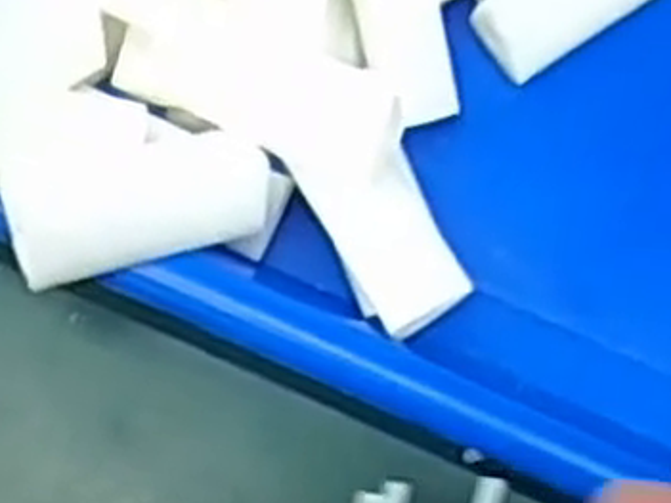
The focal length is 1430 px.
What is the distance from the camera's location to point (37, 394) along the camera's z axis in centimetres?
28.9

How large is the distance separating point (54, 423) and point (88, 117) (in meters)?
0.06

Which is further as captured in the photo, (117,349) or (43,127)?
(117,349)

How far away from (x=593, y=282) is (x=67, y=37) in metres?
0.12

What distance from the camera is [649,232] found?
0.31 meters

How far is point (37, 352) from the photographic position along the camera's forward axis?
0.29m

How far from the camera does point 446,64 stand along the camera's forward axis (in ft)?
0.97

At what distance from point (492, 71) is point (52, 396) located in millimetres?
112

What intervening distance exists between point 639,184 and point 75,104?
0.12 meters

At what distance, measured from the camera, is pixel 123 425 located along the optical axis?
0.29 meters

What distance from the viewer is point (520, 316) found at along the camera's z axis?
0.974ft

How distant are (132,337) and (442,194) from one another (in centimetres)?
7.0

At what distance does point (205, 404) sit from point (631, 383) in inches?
3.49

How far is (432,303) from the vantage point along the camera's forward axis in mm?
271

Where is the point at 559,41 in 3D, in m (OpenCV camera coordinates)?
(0.047, -0.045, 0.305)

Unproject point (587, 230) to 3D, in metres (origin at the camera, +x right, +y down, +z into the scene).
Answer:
(0.054, -0.005, 0.304)

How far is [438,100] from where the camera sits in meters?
0.29

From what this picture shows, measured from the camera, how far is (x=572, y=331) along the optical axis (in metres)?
0.30

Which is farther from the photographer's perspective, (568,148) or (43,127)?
(568,148)

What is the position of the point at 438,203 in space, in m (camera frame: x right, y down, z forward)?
(0.021, -0.010, 0.296)

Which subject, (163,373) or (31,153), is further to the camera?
(163,373)
